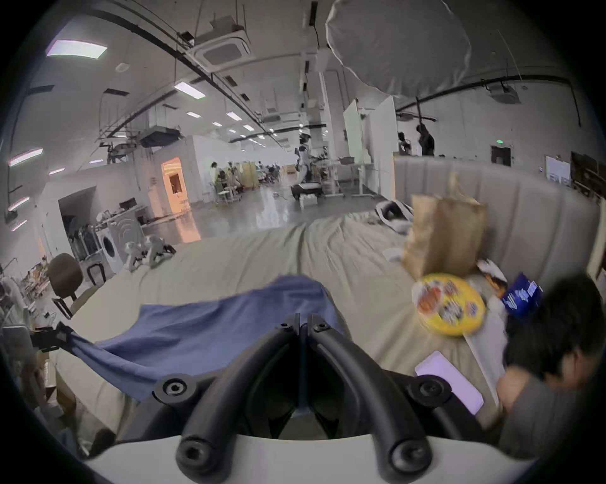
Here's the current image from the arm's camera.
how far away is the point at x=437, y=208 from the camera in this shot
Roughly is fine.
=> Approximately 0.35 m.
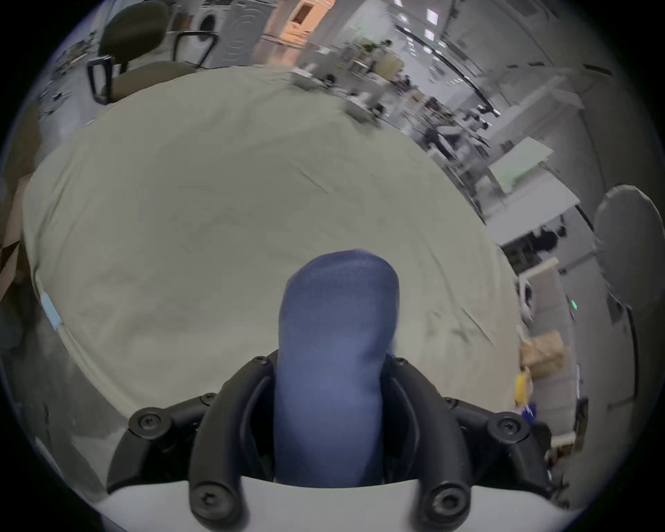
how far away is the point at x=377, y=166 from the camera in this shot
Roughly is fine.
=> Approximately 0.40 m.
